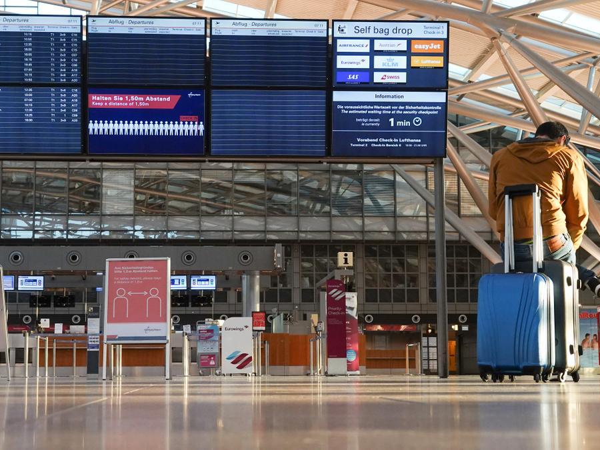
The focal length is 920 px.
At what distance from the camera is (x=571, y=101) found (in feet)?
115

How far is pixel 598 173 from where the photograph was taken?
39.8 metres

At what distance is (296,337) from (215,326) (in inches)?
205

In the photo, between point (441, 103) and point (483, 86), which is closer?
point (441, 103)

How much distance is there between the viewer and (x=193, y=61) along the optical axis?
15.0 meters

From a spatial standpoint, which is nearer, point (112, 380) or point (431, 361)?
point (112, 380)

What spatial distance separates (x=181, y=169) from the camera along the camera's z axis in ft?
146

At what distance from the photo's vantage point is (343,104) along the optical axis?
1500 centimetres

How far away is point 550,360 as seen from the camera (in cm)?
597

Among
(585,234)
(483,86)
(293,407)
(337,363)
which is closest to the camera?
(293,407)

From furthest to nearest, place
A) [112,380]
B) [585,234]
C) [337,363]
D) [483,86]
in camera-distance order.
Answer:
1. [585,234]
2. [483,86]
3. [337,363]
4. [112,380]

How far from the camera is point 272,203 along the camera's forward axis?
147 ft

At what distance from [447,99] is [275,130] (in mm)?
2803

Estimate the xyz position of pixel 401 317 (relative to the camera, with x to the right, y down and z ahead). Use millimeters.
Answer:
(4898, 4464, 44850)

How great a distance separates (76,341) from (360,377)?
15.1 m

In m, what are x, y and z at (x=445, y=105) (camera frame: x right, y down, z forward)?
(2.36, -1.93, 15.00)

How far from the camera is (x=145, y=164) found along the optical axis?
44.1m

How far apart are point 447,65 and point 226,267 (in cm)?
1361

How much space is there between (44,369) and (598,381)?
23.1 meters

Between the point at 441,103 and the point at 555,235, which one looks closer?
the point at 555,235

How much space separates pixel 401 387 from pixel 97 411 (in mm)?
4304

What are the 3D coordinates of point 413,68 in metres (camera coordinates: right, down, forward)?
(1.84, -2.55, 15.08)

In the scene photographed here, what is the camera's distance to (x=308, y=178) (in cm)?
4498
